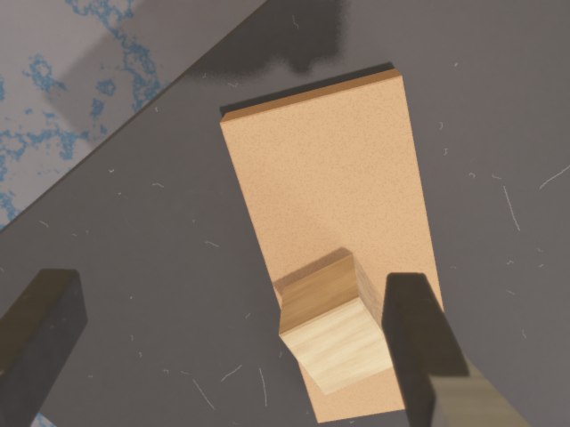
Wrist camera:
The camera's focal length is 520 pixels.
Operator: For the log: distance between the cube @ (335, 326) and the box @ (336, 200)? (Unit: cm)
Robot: Around 7 centimetres
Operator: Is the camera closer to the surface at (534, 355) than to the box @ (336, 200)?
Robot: No
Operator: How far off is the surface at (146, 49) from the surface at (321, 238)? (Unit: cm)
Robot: Around 74 centimetres
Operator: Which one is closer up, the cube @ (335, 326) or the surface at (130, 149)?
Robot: The cube @ (335, 326)
